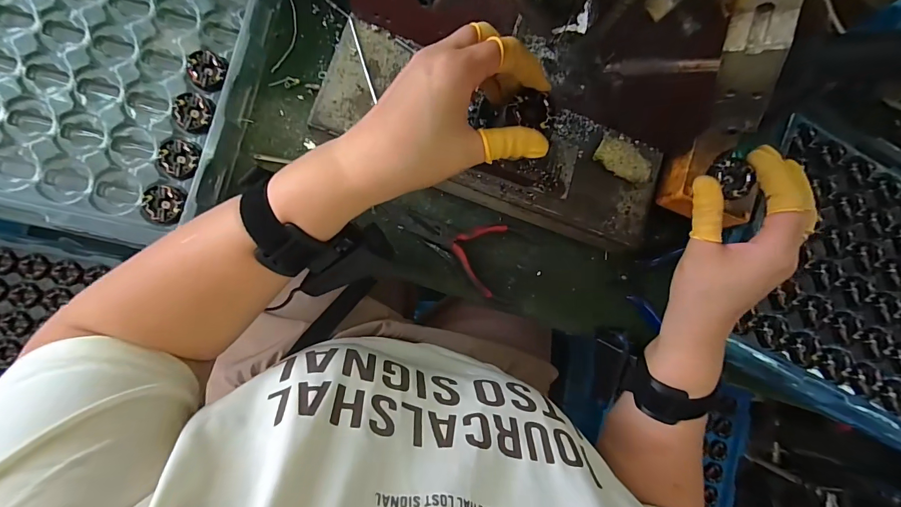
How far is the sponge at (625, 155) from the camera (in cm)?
34.4
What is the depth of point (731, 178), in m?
0.291
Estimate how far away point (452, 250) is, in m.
0.354
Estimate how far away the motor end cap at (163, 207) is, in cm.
32.1
